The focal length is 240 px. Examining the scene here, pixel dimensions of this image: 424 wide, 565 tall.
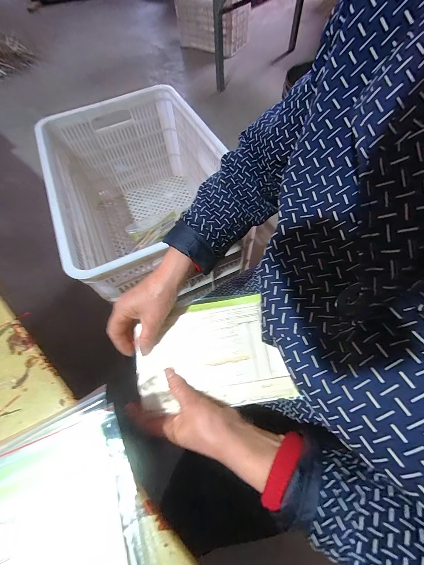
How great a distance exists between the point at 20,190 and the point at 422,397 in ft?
6.121

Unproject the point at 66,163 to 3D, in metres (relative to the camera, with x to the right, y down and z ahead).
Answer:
(-0.458, -0.376, 0.749)

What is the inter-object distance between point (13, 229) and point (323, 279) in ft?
5.572

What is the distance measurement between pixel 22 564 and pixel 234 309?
0.975ft

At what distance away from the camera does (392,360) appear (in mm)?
131

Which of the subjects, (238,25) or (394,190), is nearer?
(394,190)

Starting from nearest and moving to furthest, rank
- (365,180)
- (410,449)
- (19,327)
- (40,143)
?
(410,449)
(365,180)
(19,327)
(40,143)

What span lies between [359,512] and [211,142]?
2.356ft

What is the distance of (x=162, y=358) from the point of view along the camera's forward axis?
331 mm

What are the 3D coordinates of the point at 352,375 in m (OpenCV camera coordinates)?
(0.084, 0.056, 0.143)

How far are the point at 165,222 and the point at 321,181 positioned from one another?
1.605 ft

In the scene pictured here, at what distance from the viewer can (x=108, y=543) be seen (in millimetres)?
191

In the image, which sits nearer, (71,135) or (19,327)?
(19,327)

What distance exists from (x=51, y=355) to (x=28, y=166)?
3.787ft

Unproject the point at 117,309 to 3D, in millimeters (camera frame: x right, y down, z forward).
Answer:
(-126, 35, 314)

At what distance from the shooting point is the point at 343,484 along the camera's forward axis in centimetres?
21.5

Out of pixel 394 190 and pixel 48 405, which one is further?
pixel 48 405

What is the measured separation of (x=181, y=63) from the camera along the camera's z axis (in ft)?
6.663

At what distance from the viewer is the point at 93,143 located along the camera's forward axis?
2.492 ft

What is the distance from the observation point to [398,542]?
0.615ft

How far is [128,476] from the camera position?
0.696 feet

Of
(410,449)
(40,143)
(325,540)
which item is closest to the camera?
(410,449)

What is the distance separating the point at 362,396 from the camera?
0.449 feet
